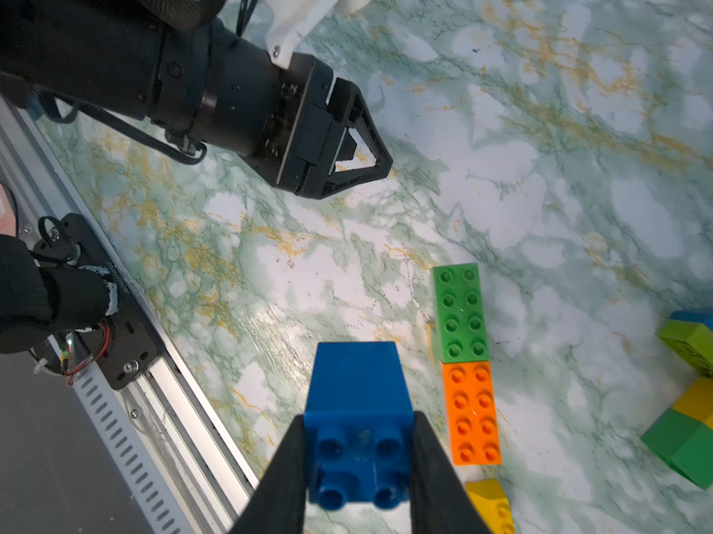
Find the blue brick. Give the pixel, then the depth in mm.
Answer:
(357, 406), 86 mm

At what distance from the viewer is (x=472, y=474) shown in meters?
0.294

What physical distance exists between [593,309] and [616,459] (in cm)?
12.8

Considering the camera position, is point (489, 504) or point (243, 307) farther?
point (243, 307)

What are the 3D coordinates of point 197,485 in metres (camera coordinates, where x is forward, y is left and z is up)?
(0.315, 0.170, -0.217)

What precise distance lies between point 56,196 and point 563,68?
0.592 metres

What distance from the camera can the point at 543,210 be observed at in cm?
30.3

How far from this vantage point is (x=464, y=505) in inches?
2.47

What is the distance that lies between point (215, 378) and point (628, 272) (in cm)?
42.7

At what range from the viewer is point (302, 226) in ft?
1.061

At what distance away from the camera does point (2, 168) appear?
359 mm

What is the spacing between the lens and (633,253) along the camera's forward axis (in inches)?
11.57

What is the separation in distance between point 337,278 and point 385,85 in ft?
0.669

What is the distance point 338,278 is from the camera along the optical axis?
316mm

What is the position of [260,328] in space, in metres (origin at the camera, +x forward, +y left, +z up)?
(0.320, 0.104, -0.062)

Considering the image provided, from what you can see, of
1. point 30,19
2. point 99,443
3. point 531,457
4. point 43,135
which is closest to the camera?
point 30,19

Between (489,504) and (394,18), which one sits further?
(394,18)

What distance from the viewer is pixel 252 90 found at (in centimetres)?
15.4
